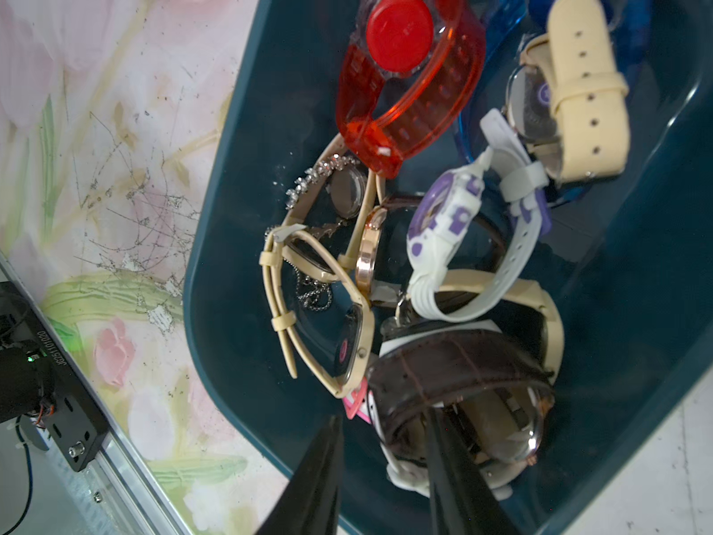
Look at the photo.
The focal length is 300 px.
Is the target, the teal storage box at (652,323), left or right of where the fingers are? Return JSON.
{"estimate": "right"}
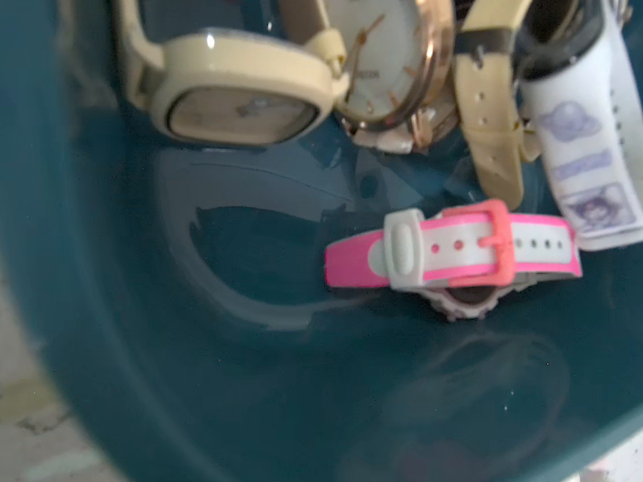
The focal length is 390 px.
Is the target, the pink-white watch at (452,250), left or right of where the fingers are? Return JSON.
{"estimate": "right"}
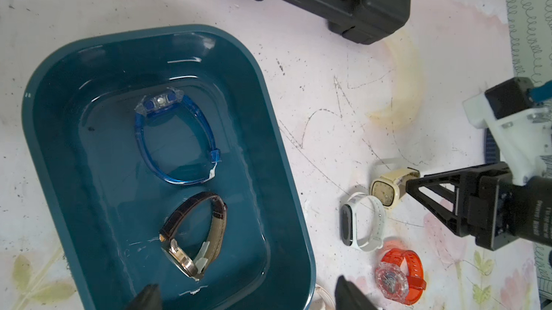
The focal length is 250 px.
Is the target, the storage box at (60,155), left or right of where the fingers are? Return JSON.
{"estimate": "left"}
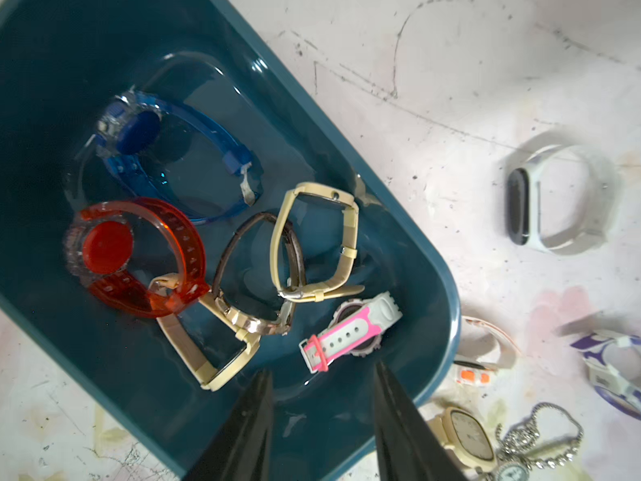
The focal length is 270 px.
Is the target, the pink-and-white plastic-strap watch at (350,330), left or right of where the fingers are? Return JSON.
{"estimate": "right"}
